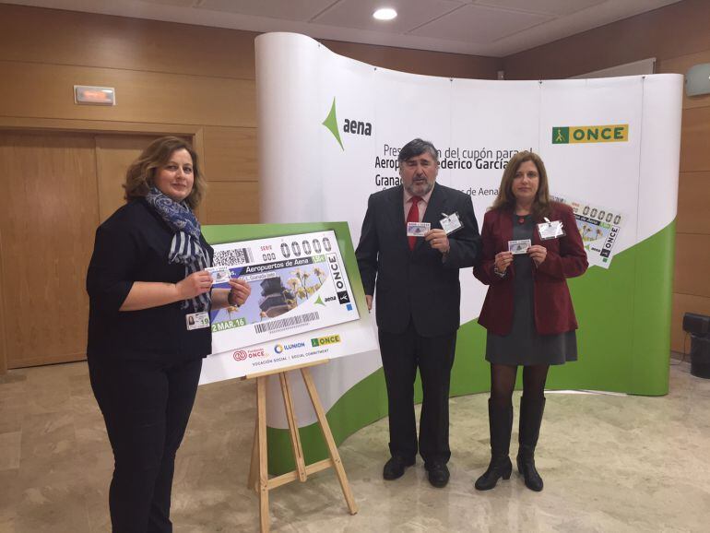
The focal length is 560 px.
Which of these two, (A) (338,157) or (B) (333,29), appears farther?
(B) (333,29)

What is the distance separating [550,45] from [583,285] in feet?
11.0

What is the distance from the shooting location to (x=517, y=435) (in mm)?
3314

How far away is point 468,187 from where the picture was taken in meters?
3.71

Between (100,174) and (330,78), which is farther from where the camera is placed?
(100,174)

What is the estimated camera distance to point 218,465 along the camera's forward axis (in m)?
3.03

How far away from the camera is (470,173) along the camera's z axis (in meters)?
3.71

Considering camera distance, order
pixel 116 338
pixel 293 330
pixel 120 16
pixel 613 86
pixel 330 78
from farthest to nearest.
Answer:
pixel 120 16 → pixel 613 86 → pixel 330 78 → pixel 293 330 → pixel 116 338

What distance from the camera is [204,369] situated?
2.14 metres

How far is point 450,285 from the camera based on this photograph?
268 cm

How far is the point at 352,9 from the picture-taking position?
15.8ft

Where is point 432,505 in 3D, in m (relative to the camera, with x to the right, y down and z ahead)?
(0.35, 1.09, 2.55)

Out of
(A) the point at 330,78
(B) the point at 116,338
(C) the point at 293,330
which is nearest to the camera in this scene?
(B) the point at 116,338

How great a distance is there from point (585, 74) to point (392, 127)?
10.8 ft

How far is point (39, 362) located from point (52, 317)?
412mm

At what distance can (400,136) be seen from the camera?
11.2 ft

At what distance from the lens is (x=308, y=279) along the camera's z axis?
2.42m

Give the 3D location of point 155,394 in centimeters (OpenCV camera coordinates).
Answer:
(-61, 39, 171)

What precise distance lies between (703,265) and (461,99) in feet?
9.04

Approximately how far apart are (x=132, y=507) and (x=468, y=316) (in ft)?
8.48

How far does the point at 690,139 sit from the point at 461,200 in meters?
3.23

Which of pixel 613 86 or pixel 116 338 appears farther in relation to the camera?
pixel 613 86

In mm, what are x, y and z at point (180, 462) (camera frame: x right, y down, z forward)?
(-954, 1070, 3066)
